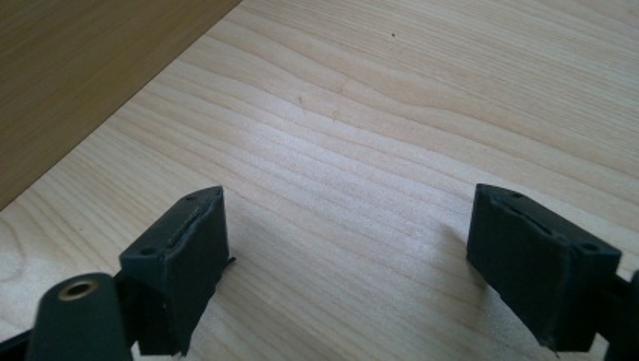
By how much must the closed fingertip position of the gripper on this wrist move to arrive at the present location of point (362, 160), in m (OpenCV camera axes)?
(0.007, -0.016, 0.007)

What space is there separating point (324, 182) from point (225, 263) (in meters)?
0.042

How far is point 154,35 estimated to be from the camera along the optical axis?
13.2 cm

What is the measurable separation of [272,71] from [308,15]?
0.139 ft

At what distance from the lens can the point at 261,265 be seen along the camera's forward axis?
0.331ft

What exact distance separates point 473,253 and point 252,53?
122mm

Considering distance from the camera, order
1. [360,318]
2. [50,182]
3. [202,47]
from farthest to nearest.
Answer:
[202,47]
[50,182]
[360,318]

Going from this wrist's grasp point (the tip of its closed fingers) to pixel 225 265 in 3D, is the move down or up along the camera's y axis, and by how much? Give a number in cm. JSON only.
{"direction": "down", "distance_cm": 1.7}

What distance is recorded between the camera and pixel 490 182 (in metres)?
0.115

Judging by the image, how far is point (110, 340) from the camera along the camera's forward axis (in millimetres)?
46

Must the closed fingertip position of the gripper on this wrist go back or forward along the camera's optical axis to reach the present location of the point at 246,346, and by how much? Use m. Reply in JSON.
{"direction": "back", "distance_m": 0.023}

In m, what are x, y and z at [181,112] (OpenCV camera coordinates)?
(-0.055, -0.028, 0.131)

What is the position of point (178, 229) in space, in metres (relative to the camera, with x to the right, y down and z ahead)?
(-0.029, 0.010, 0.068)

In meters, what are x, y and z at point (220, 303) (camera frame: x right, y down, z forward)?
(-0.028, 0.036, 0.095)

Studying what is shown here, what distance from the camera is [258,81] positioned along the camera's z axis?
0.139 meters

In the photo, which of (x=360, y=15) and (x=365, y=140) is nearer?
(x=365, y=140)

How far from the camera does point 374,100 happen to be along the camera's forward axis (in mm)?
134

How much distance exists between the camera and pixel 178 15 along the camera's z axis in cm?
13.8

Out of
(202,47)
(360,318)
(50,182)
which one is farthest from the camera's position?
(202,47)

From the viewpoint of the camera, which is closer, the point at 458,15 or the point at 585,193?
the point at 585,193

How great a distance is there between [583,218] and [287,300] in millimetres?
101

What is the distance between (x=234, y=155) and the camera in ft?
0.396

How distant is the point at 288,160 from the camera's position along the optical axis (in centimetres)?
12.0

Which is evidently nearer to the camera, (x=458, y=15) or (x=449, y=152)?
(x=449, y=152)

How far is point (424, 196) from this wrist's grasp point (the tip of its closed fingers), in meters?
0.028

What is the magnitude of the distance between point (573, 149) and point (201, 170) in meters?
0.138

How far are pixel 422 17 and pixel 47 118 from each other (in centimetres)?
16.4
